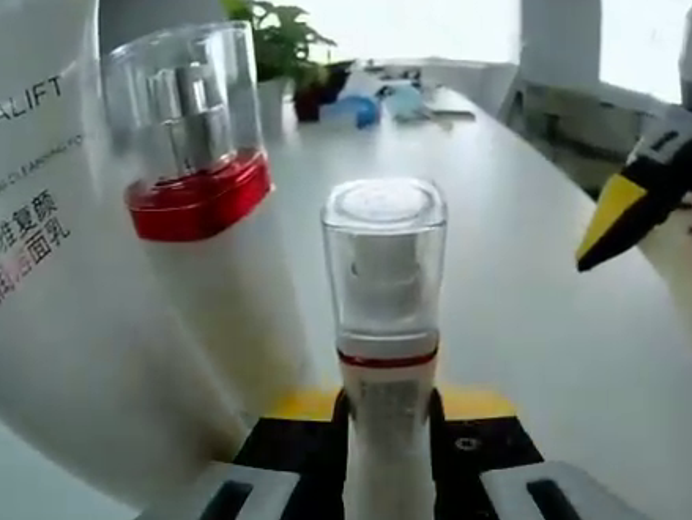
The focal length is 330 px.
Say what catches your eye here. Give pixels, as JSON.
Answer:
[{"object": "small clear-capped bottle", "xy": [385, 331]}, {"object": "glossy tube", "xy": [11, 219]}]

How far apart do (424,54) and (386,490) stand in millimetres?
2221

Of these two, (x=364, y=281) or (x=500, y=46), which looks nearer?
(x=364, y=281)

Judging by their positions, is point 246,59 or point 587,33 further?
point 587,33

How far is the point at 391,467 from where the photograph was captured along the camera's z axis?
0.427ft

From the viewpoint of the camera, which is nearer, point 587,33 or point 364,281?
point 364,281

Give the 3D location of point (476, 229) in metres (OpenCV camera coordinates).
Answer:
(0.123, -0.028, 0.297)

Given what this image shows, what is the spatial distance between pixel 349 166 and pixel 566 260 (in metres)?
0.33

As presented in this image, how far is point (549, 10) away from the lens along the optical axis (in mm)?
1386

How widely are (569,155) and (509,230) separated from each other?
182.4 centimetres

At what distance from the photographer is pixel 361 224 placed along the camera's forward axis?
0.07 meters

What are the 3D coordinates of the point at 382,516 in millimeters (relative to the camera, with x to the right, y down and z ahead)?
(12, 109, 111)

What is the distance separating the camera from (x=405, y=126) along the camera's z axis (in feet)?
2.25

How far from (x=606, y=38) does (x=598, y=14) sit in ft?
0.60

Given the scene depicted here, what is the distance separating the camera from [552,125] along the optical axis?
60.64 inches

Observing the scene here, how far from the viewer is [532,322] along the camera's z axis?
7.59 inches

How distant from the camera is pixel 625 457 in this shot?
101mm

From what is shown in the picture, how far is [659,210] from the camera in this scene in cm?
10.1
